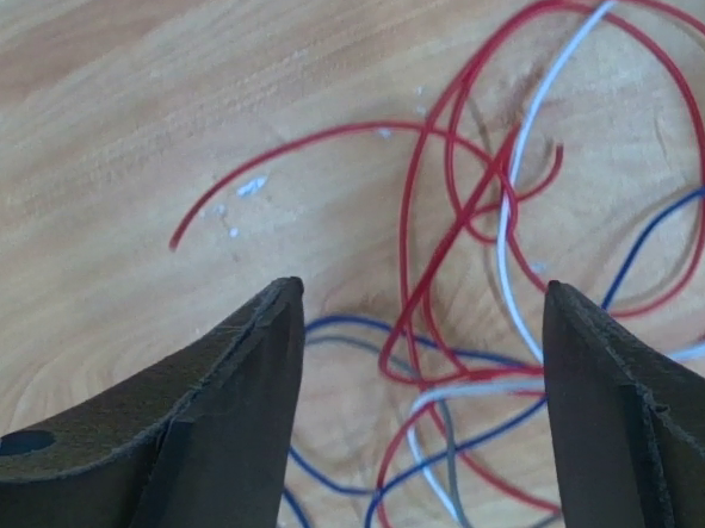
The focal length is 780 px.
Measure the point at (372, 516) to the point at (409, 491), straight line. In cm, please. Approximately 1.3 centimetres.
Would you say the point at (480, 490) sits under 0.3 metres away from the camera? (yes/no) Yes.
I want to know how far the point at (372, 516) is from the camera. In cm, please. Approximately 23.0 centimetres.
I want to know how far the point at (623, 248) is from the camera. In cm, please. Approximately 20.4 centimetres.
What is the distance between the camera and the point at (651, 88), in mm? Approximately 192 millimetres.
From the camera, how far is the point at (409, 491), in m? Approximately 0.228 metres.
